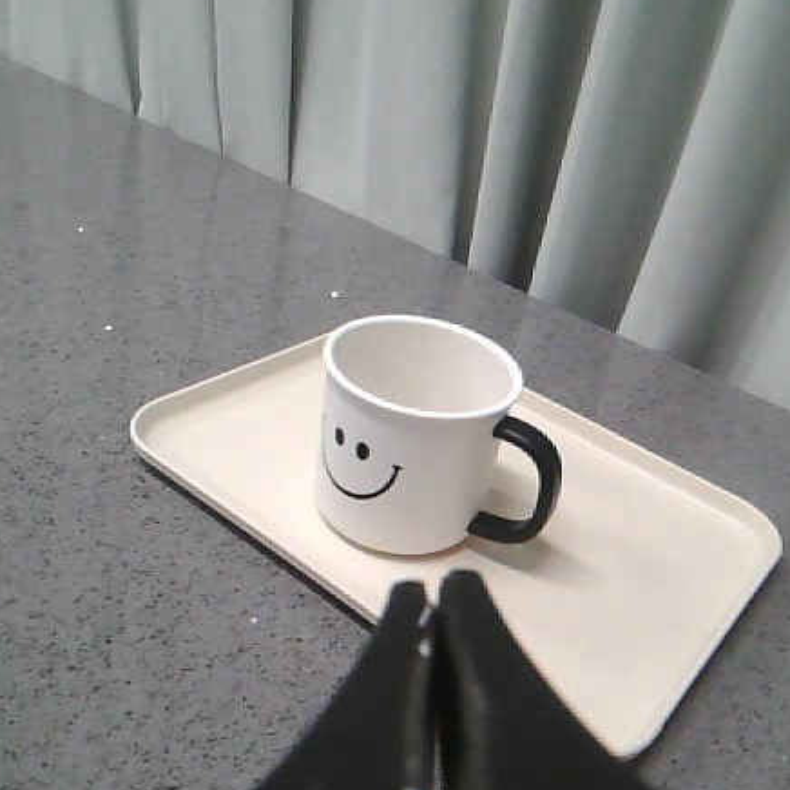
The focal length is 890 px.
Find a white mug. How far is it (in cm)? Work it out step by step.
Location: (421, 388)
Opposite edges: (438, 321), (438, 549)
Apparent size = 549 - 321 = 228 px
Real size ≈ 11.5 cm
Distance = focal length × real size / apparent size = 890 × 11.5 / 228 = 44.9 cm
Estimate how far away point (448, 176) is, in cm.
74.5
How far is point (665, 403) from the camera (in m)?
0.617
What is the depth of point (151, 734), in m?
0.329
